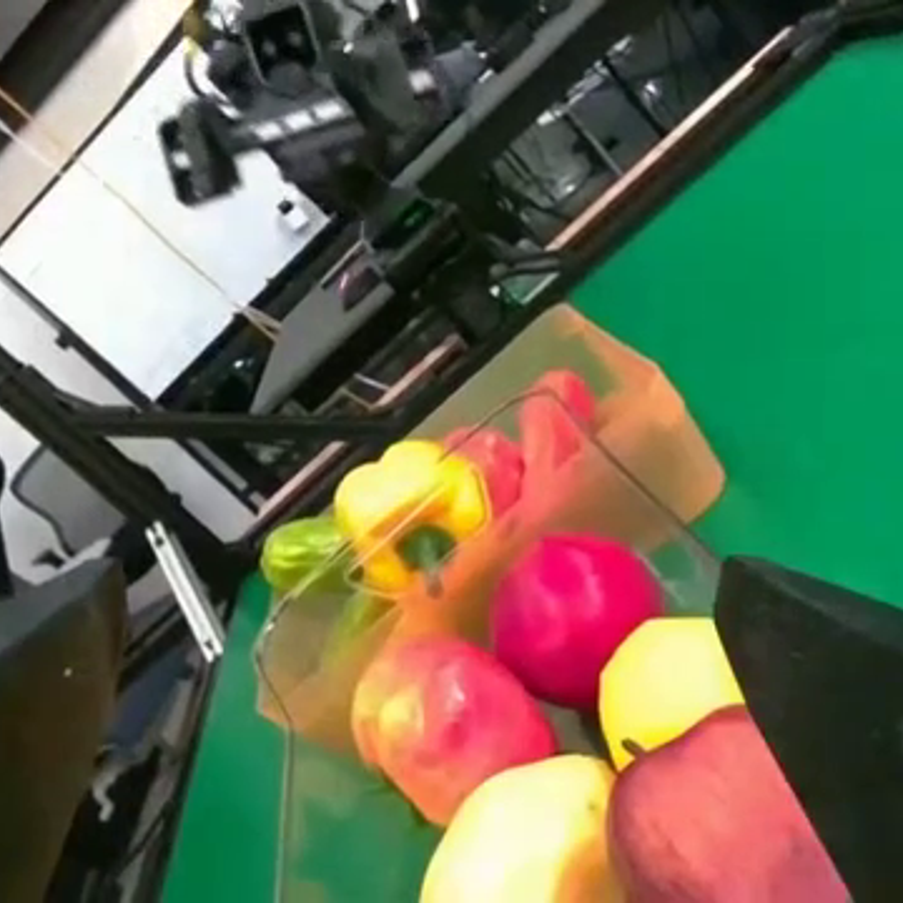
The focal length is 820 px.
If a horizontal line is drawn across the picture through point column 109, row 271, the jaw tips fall below it.
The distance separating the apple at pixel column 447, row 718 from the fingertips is 197 mm.
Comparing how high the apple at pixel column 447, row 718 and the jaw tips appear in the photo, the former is lower.
